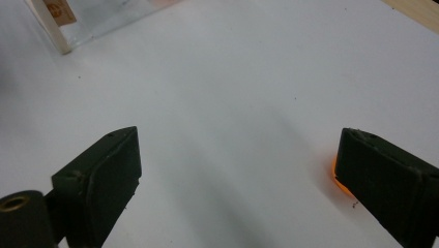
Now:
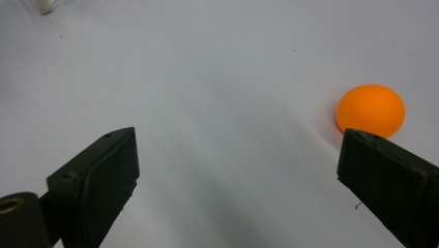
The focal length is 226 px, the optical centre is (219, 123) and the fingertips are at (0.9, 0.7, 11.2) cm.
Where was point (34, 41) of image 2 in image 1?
[54, 81]
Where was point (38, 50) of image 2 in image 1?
[58, 90]
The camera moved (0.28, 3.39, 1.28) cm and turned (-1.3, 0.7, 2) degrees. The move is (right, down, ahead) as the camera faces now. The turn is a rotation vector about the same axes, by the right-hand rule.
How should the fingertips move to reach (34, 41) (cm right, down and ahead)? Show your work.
In image 1: (54, 81)
Lens distortion: small
Without the rotation = (54, 81) rotated by (1.3, -0.7, -2) degrees = (48, 81)
Shift in y = 81 - 41 = 40 px
Pixels from centre = 81 - 123 = -42 px
Depth = (focal length * move down - pixels from centre * move ahead) / shift = (226 * 3.39 - (-42) * 1.28) / 40 = (766.14 - (-53.76)) / 40 = 819.9 / 40 = 20.5 cm
Right of the camera = (x - centre x) * depth / focal length = (34 - 219) * 20.5 / 226 = -16.8 cm
Down from the camera = (y - centre y) * depth / focal length = (41 - 123) * 20.5 / 226 = -7.4 cm
Offset = (right, down, depth) - fingertips = (-16.8, -7.4, 20.5) - (0.9, 0.7, 11.2) = (-17.7, -8.1, 9.3) cm
If I closed now, would that point be between the fingertips? no
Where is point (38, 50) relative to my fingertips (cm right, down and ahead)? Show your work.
In image 1: (58, 90)
Lens distortion: small
Without the rotation = (58, 90) rotated by (1.3, -0.7, -2) degrees = (52, 90)
Shift in y = 90 - 50 = 40 px
Pixels from centre = 90 - 123 = -33 px
Depth = (focal length * move down - pixels from centre * move ahead) / shift = (226 * 3.39 - (-33) * 1.28) / 40 = (766.14 - (-42.24)) / 40 = 808.38 / 40 = 20.2 cm
Right of the camera ~ -16.3 cm
Down from the camera ~ -6.7 cm
Offset = (right, down, depth) - fingertips = (-16.3, -6.7, 20.2) - (0.9, 0.7, 11.2) = (-17.2, -7.4, 9.0) cm
If I closed now, would that point be between the fingertips? no
